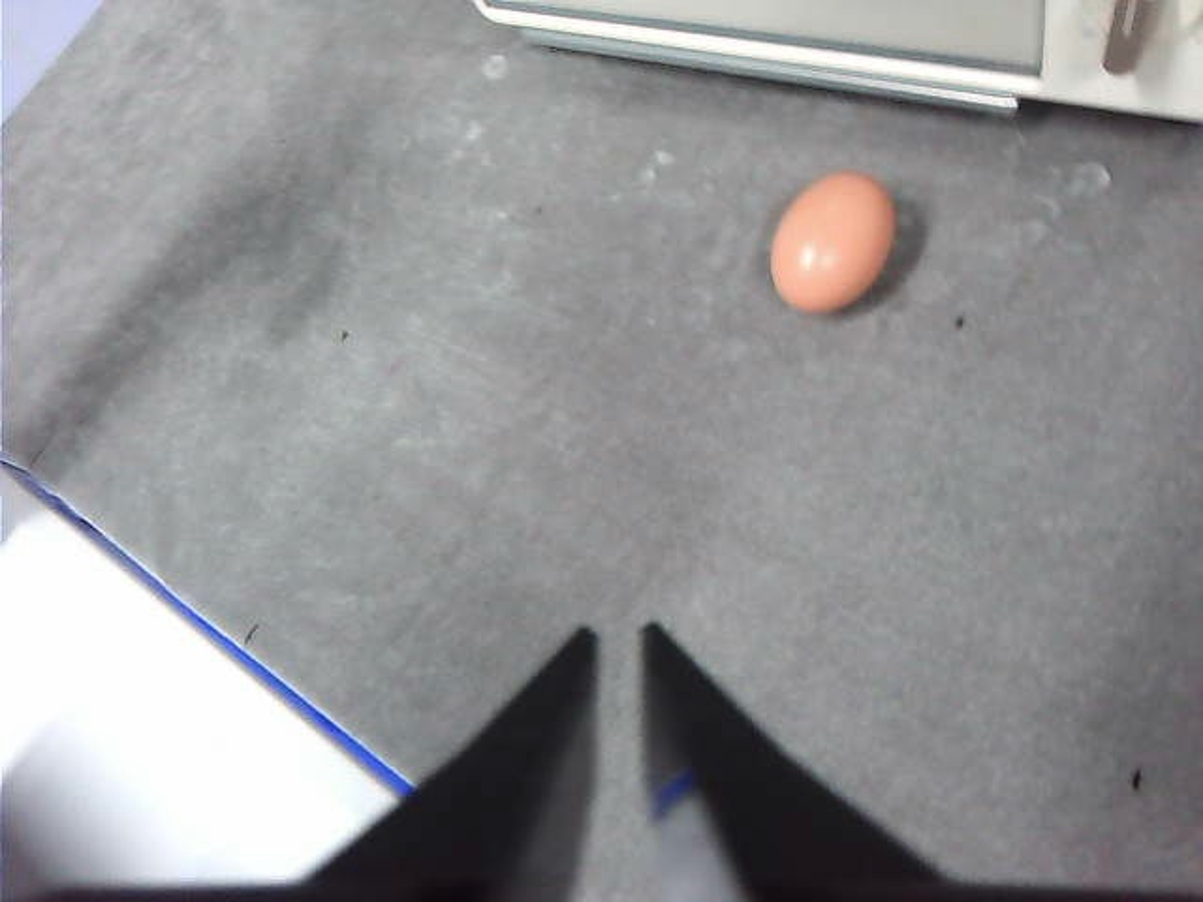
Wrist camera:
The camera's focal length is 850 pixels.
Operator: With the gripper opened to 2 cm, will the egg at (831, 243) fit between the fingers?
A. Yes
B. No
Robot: B
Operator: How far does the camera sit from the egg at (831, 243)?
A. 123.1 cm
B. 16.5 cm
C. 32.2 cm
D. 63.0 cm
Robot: C
